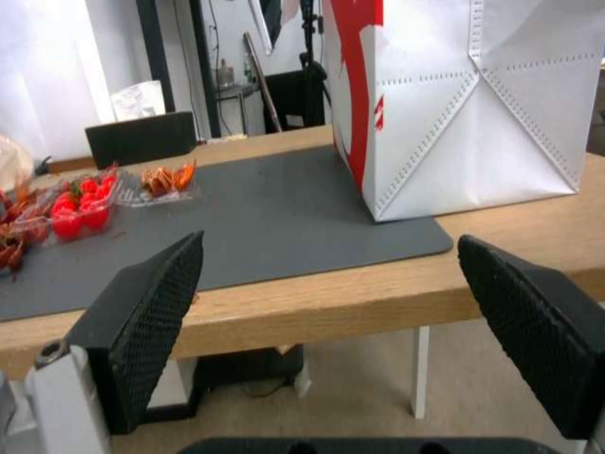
Prompt: Depth to point (442, 111), please.
1) 27.2 centimeters
2) 13.8 centimeters
Response: 1

Prompt: Depth to point (204, 413), please.
1) 172.0 centimeters
2) 76.9 centimeters
3) 115.0 centimeters
Response: 3

Prompt: Depth to point (273, 100), please.
1) 65.1 centimeters
2) 133.2 centimeters
3) 31.8 centimeters
4) 272.9 centimeters
Response: 4

Prompt: Depth to point (203, 369), please.
1) 127.2 centimeters
2) 266.6 centimeters
3) 558.8 centimeters
Response: 1

